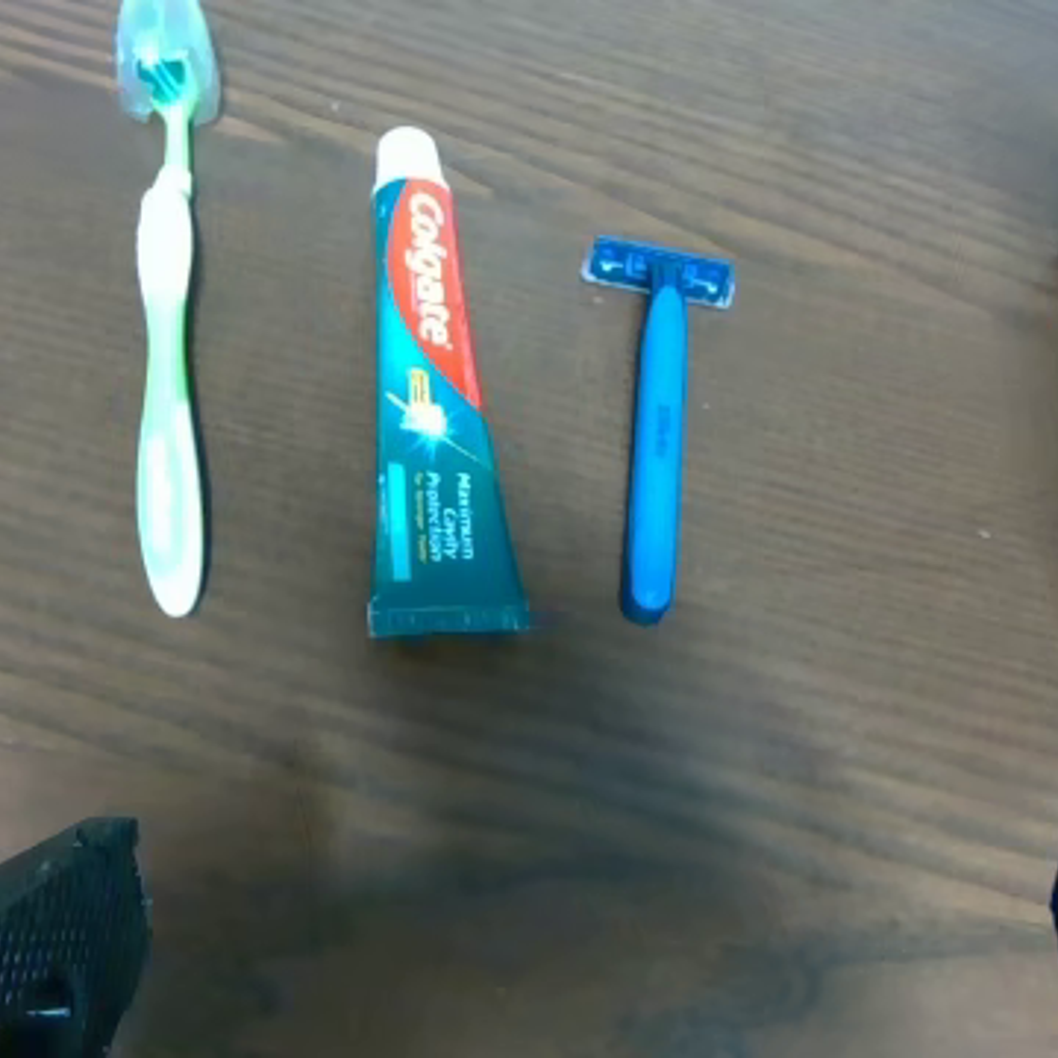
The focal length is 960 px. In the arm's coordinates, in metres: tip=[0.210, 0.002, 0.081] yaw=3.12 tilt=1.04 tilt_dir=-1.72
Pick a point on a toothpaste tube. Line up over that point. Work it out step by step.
Toothpaste tube: at (448, 589)
Going straight down, the gripper lands at: (465, 989)
Gap right in the picture ~ -0.011 m
Gap up in the picture ~ 0.077 m
Picture right, in the arm's axes = (cos(yaw), sin(yaw)) = (cos(3.12), sin(3.12)) = (-1.000, 0.022)
Picture up, in the arm's axes = (-sin(yaw), cos(yaw)) = (-0.022, -1.000)
Move = gap right * picture right + gap up * picture up = -0.011 * (-1.000, 0.022) + 0.077 * (-0.022, -1.000) = (0.009, -0.077) m
Goal = tip + move = (0.210, 0.002) + (0.009, -0.077) = (0.219, -0.075) m
Distance to move = sqrt(0.009**2 + (-0.077)**2) = 0.078 m
Lined up before the move (within 0.02 m)? 0.078 >= 0.02, so no
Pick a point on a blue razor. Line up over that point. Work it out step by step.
Blue razor: at (677, 277)
Going straight down, the gripper lands at: (465, 989)
Gap right in the picture ~ 0.043 m
Gap up in the picture ~ 0.181 m
Picture right, in the arm's axes = (cos(yaw), sin(yaw)) = (cos(3.12), sin(3.12)) = (-1.000, 0.022)
Picture up, in the arm's axes = (-sin(yaw), cos(yaw)) = (-0.022, -1.000)
Move = gap right * picture right + gap up * picture up = 0.043 * (-1.000, 0.022) + 0.181 * (-0.022, -1.000) = (-0.047, -0.180) m
Goal = tip + move = (0.210, 0.002) + (-0.047, -0.180) = (0.163, -0.178) m
Distance to move = sqrt((-0.047)**2 + (-0.180)**2) = 0.186 m
Lined up before the move (within 0.02 m)? 0.186 >= 0.02, so no
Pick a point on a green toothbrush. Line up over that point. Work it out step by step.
Green toothbrush: at (168, 60)
Going straight down, the gripper lands at: (465, 989)
Gap right in the picture ~ -0.101 m
Gap up in the picture ~ 0.223 m
Picture right, in the arm's axes = (cos(yaw), sin(yaw)) = (cos(3.12), sin(3.12)) = (-1.000, 0.022)
Picture up, in the arm's axes = (-sin(yaw), cos(yaw)) = (-0.022, -1.000)
Move = gap right * picture right + gap up * picture up = -0.101 * (-1.000, 0.022) + 0.223 * (-0.022, -1.000) = (0.096, -0.225) m
Goal = tip + move = (0.210, 0.002) + (0.096, -0.225) = (0.306, -0.223) m
Distance to move = sqrt(0.096**2 + (-0.225)**2) = 0.245 m
Lined up before the move (within 0.02 m)? 0.245 >= 0.02, so no
